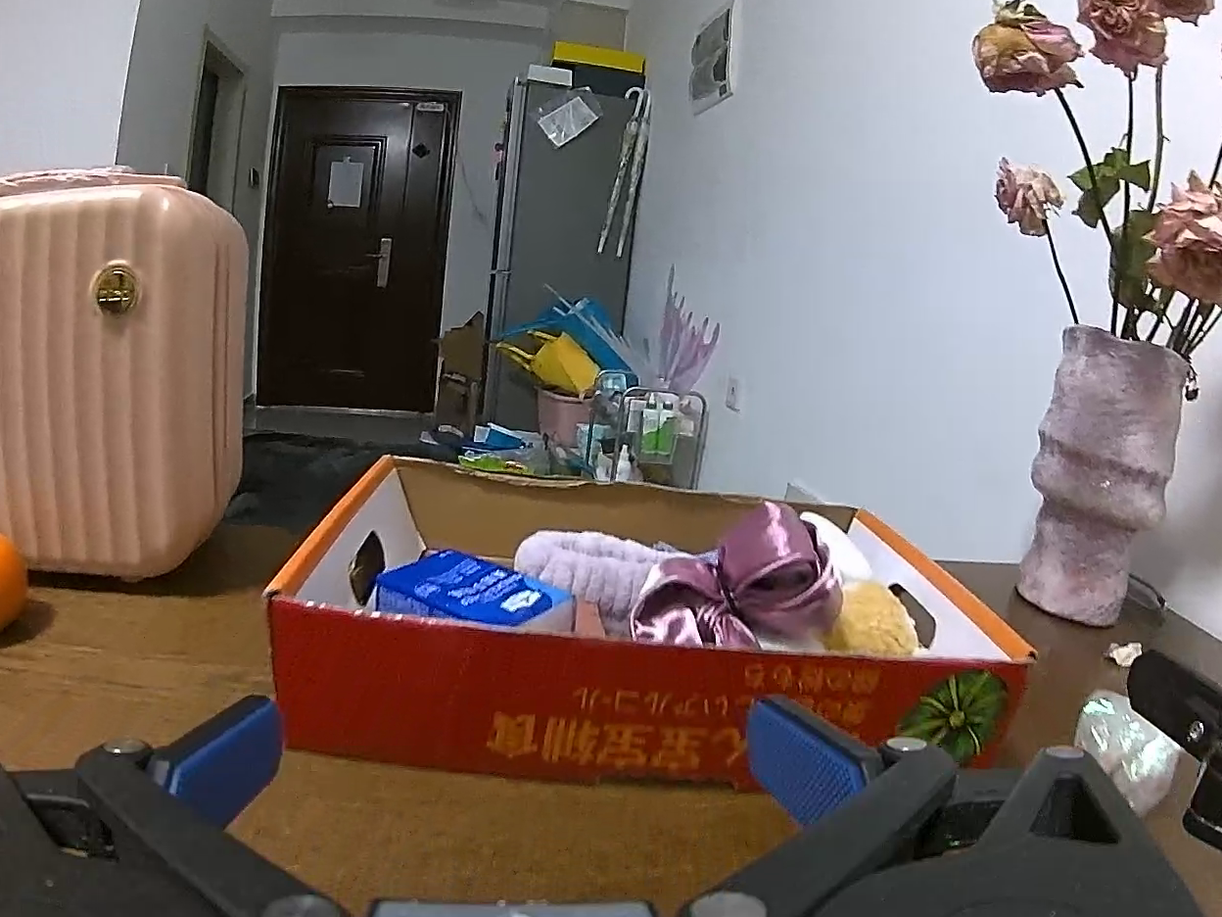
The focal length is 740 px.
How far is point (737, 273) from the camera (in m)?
1.812
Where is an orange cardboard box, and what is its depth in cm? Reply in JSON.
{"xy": [619, 699], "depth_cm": 26.6}
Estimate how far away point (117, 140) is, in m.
2.046
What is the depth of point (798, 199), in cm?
145.4
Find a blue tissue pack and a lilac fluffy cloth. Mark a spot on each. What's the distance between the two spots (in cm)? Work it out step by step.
Blue tissue pack: at (471, 593), depth ≈ 31.0 cm
Lilac fluffy cloth: at (581, 557), depth ≈ 37.4 cm
Difference across the image ≈ 5.3 cm
Depth difference = 37.4 - 31.0 = 6.4 cm
Straight-line distance = √(difference across the image² + depth difference²) = √(5.3² + 6.4²) = 8.3 cm
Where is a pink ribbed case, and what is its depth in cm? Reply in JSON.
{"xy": [31, 396], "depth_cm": 34.3}
